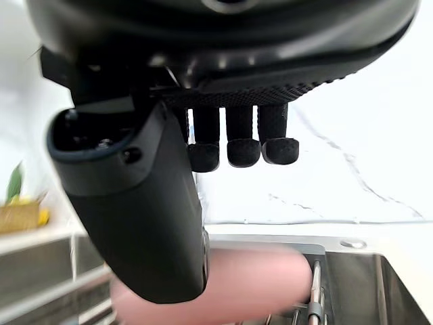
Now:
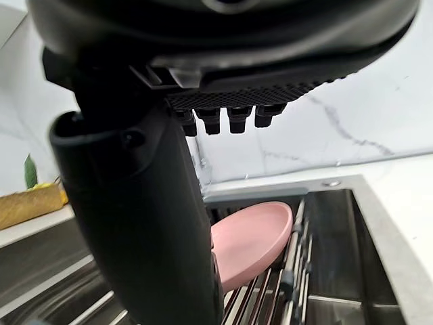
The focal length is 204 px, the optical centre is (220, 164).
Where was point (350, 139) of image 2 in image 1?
[371, 192]
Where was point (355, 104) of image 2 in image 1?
[377, 154]
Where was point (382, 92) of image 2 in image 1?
[408, 144]
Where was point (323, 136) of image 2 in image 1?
[338, 185]
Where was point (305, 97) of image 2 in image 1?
[320, 140]
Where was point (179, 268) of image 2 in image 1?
on the gripper
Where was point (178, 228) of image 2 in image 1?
on the gripper
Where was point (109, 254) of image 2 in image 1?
on the gripper
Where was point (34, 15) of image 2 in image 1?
on the gripper
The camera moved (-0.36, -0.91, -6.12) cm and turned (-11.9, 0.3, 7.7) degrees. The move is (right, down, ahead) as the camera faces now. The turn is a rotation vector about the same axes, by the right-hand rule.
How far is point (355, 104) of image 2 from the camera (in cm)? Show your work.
Same point in image 1: (377, 154)
Lens distortion: small
Without the rotation = (377, 154) rotated by (11.9, -0.3, -7.7) degrees = (376, 89)
Shift in x = 376 - 355 = 21 px
Pixels from centre = 376 - 220 = 156 px
Depth = (focal length * move right - pixels from centre * move ahead) / shift = (204 * (-0.36) - 156 * (-6.12)) / 21 = (-73.44 - (-954.72)) / 21 = 881.28 / 21 = 42.0 cm
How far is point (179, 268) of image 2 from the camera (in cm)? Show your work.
Same point in image 1: it moves with the camera, so can't triangulate
Depth by eye: about 6.5 cm
